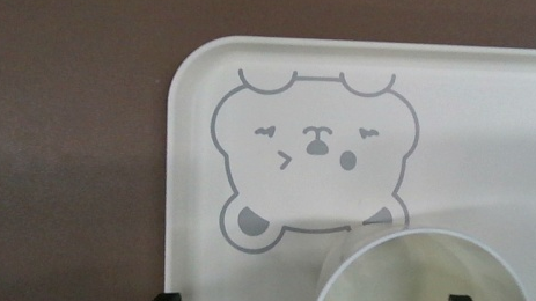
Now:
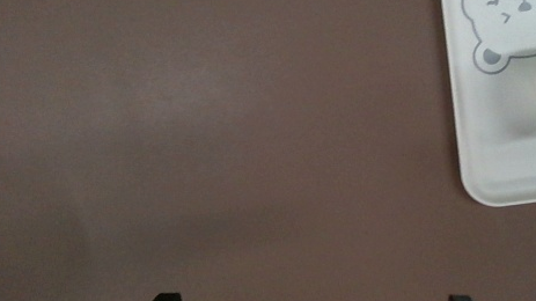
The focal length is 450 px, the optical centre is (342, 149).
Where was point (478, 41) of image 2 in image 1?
[233, 192]
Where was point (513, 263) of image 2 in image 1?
out of view
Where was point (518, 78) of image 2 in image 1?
[294, 265]
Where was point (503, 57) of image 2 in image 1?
[272, 226]
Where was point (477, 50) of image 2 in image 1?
[229, 207]
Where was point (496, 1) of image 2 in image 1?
[270, 131]
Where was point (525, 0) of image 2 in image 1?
[318, 137]
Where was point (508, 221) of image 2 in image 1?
out of view
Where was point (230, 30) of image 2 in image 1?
out of view
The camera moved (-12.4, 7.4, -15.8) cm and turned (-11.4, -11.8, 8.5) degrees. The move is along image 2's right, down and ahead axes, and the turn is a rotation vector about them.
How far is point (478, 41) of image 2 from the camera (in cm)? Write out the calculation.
Same point in image 1: (233, 192)
Lens distortion: small
Without the rotation = (233, 192) rotated by (11.4, 11.8, -8.5) degrees = (329, 111)
Parallax in x = 329 - 478 = -149 px
Pixels from centre = 329 - 342 = -13 px
Depth = (focal length * move right - pixels from centre * move ahead) / parallax = (450 * (-12.4) - (-13) * (-15.8)) / (-149) = (-5580 - 205.4) / (-149) = -5785.4 / (-149) = 38.8 cm
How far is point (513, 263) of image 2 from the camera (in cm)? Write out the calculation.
Same point in image 1: out of view, so can't triangulate
Estimated depth ≈ 41.9 cm
